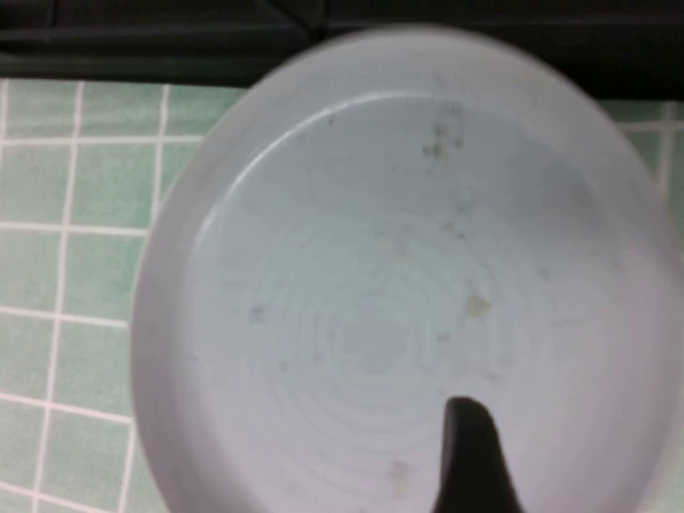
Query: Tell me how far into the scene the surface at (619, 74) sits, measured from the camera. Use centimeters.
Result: I'd estimate 20.5 cm.
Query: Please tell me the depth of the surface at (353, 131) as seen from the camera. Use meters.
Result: Approximately 0.232 m.
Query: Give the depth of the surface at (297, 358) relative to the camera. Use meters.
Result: Approximately 0.242 m.
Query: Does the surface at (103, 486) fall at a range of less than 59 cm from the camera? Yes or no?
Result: Yes.
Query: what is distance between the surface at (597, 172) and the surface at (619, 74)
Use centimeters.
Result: Roughly 3.4 cm.
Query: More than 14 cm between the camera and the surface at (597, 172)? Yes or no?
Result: Yes.
